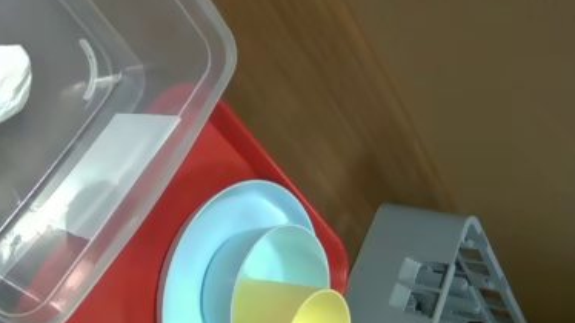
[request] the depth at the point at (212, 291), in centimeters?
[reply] About 37.5 cm.
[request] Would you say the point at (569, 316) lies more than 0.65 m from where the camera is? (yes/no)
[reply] Yes.
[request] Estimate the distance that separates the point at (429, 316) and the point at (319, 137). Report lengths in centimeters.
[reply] About 20.2 cm.
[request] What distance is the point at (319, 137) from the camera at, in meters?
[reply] About 0.514 m.
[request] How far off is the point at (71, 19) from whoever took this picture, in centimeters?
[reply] About 30.2 cm.
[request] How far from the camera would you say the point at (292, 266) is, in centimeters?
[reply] About 43.4 cm.
